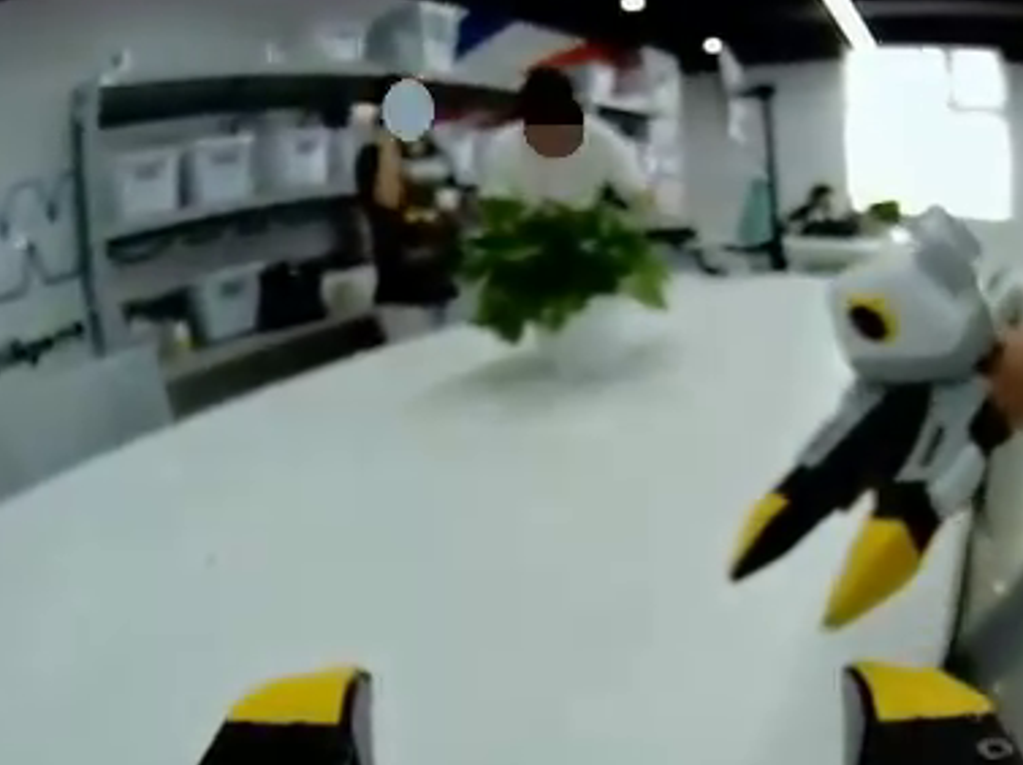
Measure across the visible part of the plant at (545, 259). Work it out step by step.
Actual size ≈ 28.7 cm
Edges: (466, 278), (646, 237)
Size in the image = √((646 − 466)² + (278 − 237)²) = 185 px
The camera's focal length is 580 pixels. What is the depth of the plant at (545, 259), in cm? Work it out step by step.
Distance = focal length × actual size ÷ size in the image = 580 × 28.7 ÷ 185 = 90.0 cm
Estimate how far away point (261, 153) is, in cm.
182.3
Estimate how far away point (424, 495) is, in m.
0.58
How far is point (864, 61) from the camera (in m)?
4.02
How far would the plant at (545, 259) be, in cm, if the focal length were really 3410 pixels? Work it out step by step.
Distance = focal length × actual size ÷ size in the image = 3410 × 28.7 ÷ 185 = 529.0 cm
